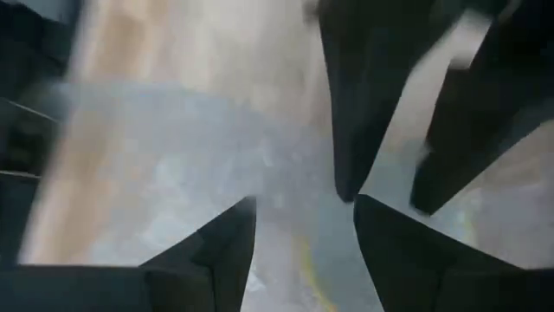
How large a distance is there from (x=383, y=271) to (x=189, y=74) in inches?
7.88

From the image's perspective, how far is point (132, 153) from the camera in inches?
8.25

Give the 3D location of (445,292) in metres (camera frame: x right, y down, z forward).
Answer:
(0.035, 0.028, 0.058)

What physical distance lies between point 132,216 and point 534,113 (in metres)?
0.227

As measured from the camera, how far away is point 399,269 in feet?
0.243

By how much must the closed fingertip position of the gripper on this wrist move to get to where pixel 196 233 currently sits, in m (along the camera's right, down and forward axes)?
(-0.031, 0.001, -0.038)

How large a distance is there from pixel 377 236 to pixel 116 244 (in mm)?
186

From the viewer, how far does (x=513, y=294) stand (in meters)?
0.043

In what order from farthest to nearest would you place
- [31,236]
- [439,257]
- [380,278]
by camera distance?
[31,236] > [380,278] > [439,257]

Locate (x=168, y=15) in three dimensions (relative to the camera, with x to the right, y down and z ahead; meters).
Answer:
(-0.089, -0.116, 0.227)

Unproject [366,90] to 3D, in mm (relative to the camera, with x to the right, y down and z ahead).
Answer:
(35, -26, 109)

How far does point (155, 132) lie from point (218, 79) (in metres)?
0.064

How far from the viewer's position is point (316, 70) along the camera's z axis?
0.723ft

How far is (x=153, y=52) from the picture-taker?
222mm

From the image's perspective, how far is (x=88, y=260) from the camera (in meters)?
0.193

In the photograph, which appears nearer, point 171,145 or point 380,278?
point 380,278

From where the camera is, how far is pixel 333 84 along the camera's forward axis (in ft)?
0.381

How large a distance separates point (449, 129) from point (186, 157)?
0.172 metres

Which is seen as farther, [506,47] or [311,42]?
[311,42]

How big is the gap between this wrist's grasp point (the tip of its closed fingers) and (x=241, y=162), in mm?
113

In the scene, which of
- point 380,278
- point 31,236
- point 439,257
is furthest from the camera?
point 31,236

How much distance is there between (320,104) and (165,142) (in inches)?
4.81

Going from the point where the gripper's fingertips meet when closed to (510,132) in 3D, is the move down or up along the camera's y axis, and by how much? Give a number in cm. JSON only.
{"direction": "up", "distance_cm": 2.8}

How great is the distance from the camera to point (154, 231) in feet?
0.656

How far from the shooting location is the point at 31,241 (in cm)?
19.1

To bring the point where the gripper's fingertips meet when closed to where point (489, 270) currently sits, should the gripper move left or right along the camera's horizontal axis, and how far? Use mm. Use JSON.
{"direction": "right", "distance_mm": 31}

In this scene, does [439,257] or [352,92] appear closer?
[439,257]
